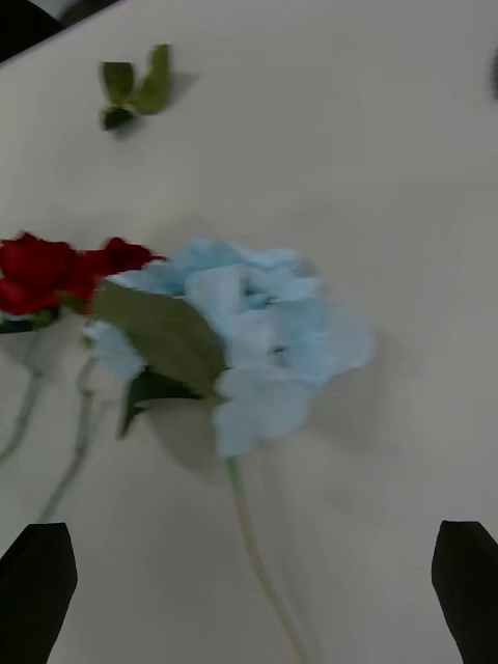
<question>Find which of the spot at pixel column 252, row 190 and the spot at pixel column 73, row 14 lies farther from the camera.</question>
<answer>spot at pixel column 73, row 14</answer>
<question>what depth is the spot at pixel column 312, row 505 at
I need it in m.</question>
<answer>0.249</answer>
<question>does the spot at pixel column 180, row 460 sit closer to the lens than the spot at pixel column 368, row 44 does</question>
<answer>Nope</answer>
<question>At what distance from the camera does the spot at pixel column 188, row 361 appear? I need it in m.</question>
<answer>0.225</answer>
